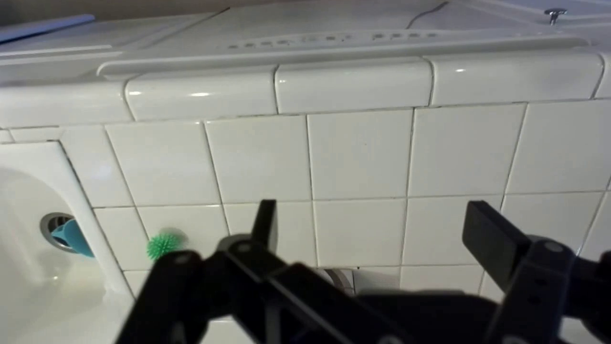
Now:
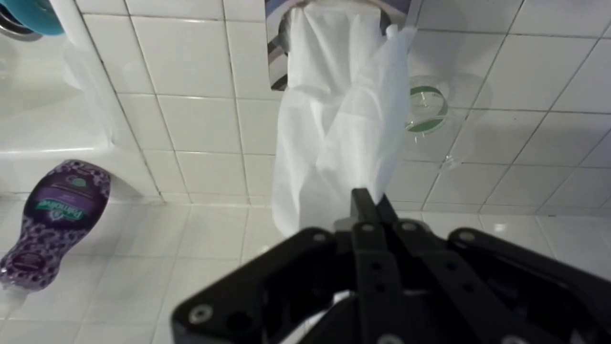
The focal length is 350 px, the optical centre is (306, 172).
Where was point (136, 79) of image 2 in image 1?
hidden
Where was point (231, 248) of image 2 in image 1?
out of view
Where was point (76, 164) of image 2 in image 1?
out of view
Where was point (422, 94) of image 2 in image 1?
hidden
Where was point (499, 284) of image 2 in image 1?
on the gripper
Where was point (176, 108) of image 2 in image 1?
hidden
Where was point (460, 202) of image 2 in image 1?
out of view
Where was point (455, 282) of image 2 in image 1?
on the gripper
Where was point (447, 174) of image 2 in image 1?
out of view
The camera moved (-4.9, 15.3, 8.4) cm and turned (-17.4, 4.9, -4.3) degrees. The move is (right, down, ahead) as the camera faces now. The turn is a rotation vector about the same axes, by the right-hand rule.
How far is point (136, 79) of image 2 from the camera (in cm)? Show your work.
Match in image 1: hidden, so can't triangulate
Depth by eye ~ 47.1 cm
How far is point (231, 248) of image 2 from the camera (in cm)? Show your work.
Match in image 1: out of view, so can't triangulate
Depth by eye ~ 61.3 cm
